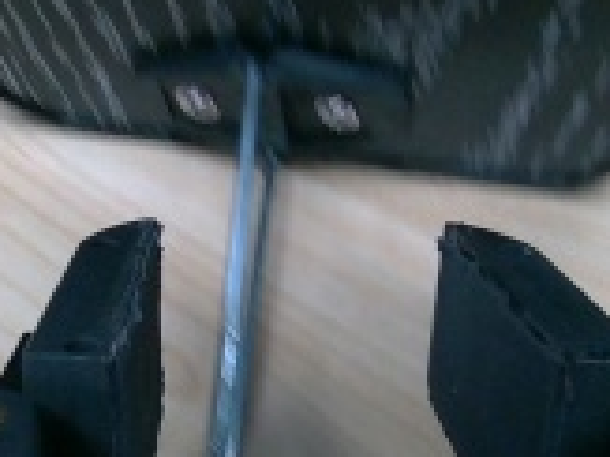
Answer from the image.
Operator: Pick the farther one: the surface at (364,147) or the surface at (174,5). Answer in JSON.
Robot: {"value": "surface at (364,147)"}
Operator: Report the depth value at the stem at (245,301). Use centimetres. Answer in JSON.
Robot: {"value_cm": 13.7}
Operator: Compared with the surface at (566,230), is the surface at (102,361) farther from the camera? Answer in JSON.
Robot: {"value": false}
Operator: What is the distance between the camera and the surface at (260,297)? Use centimetres. Answer in JSON.
Robot: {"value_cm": 13.9}
Operator: Camera distance of the surface at (245,398)? Use centimetres. Answer in JSON.
Robot: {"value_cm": 12.7}
Operator: So how far away from us is the surface at (353,320) in this picture? Use centimetres. Answer in JSON.
Robot: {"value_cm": 13.6}
